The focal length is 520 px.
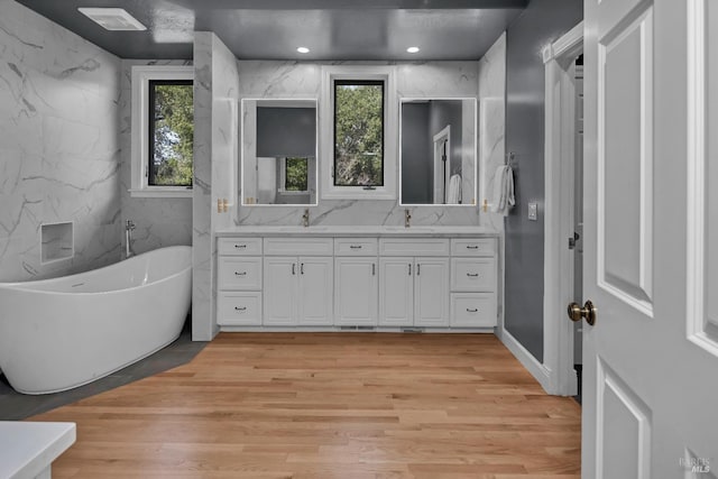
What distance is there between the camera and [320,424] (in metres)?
2.63

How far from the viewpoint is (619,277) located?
1.04 m

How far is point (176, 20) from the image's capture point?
3883 millimetres

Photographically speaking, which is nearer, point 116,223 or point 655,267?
point 655,267

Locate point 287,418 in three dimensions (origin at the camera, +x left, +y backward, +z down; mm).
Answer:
(369, -2703, 930)

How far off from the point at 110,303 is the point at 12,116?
57.2 inches

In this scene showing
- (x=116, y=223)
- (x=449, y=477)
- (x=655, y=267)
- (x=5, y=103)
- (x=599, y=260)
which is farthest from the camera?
(x=116, y=223)

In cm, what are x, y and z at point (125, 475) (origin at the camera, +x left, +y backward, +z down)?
(95, -213, 96)

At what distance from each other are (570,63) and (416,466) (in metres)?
2.36

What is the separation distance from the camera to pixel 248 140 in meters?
4.95

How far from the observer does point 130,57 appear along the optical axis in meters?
4.86

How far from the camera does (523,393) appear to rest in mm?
3100

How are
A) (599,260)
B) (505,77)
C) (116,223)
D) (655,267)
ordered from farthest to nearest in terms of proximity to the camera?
(116,223)
(505,77)
(599,260)
(655,267)

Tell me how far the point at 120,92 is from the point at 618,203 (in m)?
4.90

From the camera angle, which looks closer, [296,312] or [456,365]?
[456,365]

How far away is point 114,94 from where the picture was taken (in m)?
4.79

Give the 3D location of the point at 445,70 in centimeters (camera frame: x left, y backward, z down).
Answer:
(-82, -491, -159)

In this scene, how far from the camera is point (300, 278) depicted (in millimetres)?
4410

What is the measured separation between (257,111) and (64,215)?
1895 millimetres

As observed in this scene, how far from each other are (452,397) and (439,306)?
4.73 feet

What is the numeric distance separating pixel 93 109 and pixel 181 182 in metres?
0.96

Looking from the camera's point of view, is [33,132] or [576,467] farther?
[33,132]

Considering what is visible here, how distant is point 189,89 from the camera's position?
4992 millimetres
